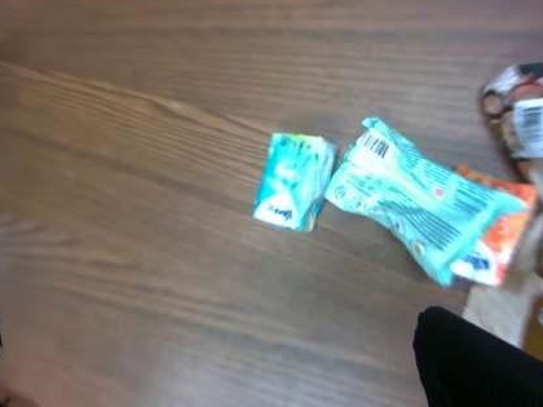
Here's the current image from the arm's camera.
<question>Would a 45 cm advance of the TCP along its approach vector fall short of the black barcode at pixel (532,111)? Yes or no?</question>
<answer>No.</answer>
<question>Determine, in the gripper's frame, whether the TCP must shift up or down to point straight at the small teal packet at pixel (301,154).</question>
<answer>Down.</answer>
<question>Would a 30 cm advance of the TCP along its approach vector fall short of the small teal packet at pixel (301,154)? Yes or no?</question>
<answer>No.</answer>
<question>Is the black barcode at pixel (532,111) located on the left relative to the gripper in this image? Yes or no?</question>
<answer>No.</answer>
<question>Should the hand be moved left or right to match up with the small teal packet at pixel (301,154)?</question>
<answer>Right.</answer>
